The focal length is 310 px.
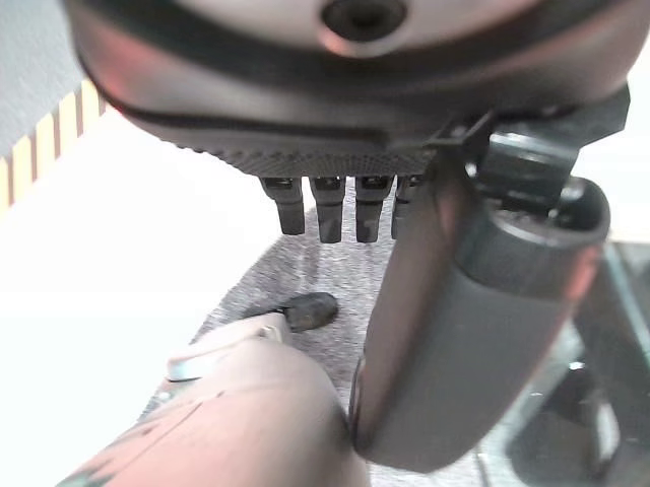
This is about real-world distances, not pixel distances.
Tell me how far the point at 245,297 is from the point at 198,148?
0.575m

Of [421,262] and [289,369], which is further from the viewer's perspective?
[289,369]

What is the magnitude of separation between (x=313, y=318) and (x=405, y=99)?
0.560 m

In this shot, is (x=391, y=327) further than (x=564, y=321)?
Yes

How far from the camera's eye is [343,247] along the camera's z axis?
0.648m

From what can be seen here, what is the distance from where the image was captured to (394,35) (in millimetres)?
45

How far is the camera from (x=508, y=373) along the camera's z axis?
6.9cm

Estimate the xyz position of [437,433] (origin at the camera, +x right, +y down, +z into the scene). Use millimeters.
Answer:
(27, 50, 86)

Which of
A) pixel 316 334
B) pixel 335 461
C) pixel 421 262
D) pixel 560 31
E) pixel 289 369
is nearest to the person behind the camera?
pixel 560 31

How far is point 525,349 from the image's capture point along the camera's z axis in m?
0.064

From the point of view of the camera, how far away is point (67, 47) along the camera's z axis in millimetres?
630

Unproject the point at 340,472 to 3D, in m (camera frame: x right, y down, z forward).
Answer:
(0.000, 0.065, 0.092)

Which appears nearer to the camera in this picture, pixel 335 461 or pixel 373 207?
pixel 335 461

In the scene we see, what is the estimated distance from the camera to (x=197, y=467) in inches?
2.63

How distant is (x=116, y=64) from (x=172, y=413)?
10.3cm

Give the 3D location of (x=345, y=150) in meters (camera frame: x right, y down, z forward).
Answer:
(0.001, -0.022, 0.066)

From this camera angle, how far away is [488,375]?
7.0cm

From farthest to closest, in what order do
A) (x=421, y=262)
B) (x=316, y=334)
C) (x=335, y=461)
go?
(x=316, y=334) > (x=335, y=461) > (x=421, y=262)

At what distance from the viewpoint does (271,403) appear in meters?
0.104

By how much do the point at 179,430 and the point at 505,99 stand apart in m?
0.109

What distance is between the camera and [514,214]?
0.054m

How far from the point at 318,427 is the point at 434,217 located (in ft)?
0.250

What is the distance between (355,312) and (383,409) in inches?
21.64
